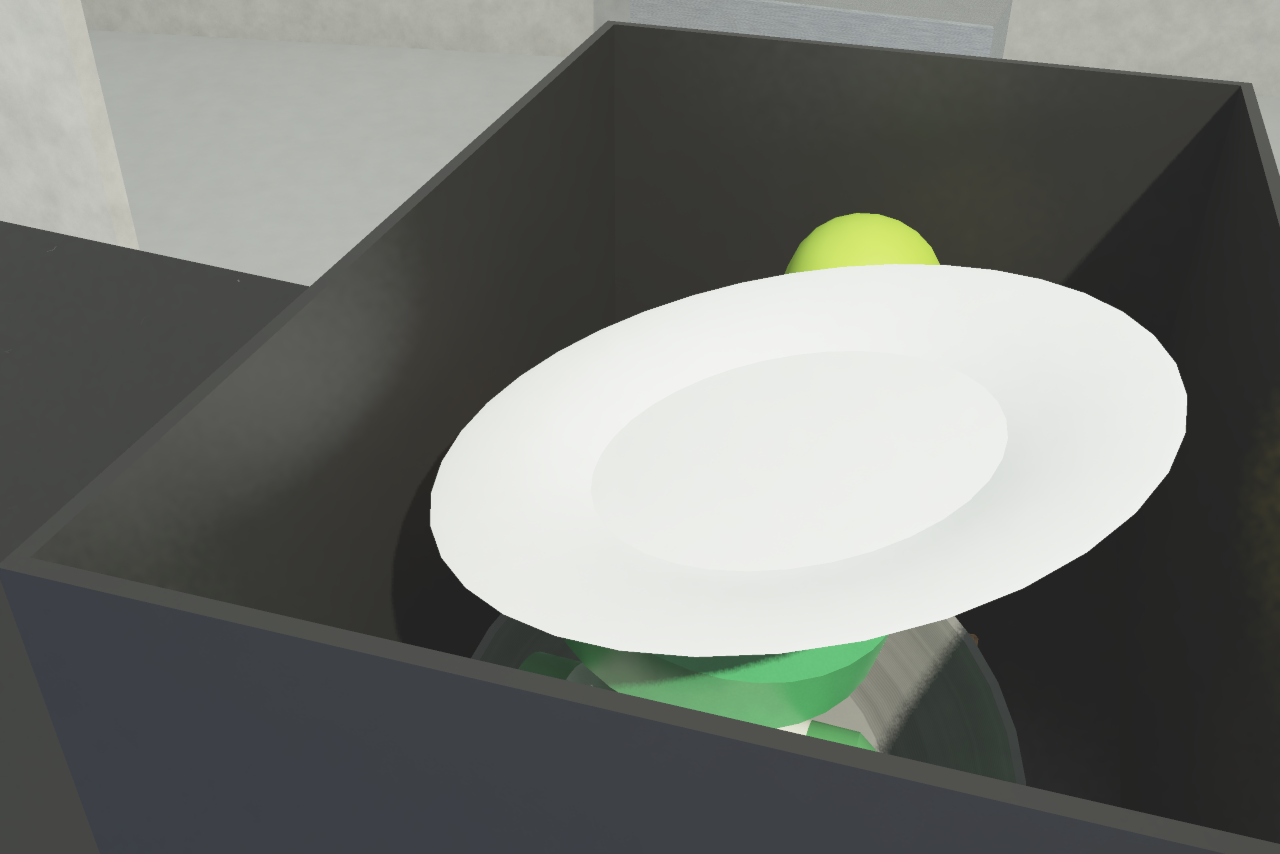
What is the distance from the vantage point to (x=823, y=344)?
41.5 centimetres

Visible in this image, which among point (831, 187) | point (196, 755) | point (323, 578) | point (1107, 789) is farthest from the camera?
point (831, 187)

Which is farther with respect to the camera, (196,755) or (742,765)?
(196,755)

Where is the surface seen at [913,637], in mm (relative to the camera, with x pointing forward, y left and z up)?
(428, -93, -72)

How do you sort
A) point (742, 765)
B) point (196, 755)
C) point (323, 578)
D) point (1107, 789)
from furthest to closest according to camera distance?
point (1107, 789), point (323, 578), point (196, 755), point (742, 765)

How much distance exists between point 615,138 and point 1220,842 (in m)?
0.435

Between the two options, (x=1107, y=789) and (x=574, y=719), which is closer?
(x=574, y=719)

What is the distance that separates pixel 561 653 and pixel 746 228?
0.754ft

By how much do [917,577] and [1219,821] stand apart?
0.387 feet

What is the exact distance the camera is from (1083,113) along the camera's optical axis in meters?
0.504

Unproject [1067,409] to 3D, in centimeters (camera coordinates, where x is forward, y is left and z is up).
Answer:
(33.7, -11.4, 0.5)

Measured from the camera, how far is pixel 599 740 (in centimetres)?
21.9

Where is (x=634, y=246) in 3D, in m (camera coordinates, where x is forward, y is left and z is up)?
(0.596, 0.003, 0.085)

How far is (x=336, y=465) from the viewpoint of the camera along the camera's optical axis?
0.363 meters

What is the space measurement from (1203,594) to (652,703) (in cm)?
24.7

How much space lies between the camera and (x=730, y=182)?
56.4 cm

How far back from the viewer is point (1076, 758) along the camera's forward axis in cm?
48.6

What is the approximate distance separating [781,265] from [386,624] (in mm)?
261

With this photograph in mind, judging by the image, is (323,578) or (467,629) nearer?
(323,578)

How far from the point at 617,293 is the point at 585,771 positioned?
0.409m

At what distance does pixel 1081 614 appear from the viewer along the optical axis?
1.816ft

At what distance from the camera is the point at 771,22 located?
247.9 centimetres

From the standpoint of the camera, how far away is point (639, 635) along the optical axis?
11.24 inches
